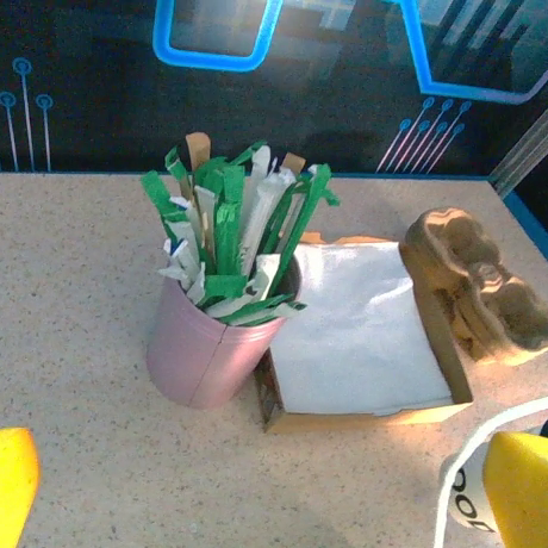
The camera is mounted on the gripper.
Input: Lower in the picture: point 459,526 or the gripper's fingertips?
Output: point 459,526
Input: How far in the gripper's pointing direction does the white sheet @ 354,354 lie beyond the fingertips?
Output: ~34.1 cm
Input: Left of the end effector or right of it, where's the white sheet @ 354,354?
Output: right
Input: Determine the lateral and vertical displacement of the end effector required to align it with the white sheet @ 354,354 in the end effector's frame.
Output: 10.1 cm right, 21.7 cm down
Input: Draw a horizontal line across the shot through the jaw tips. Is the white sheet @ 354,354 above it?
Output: yes
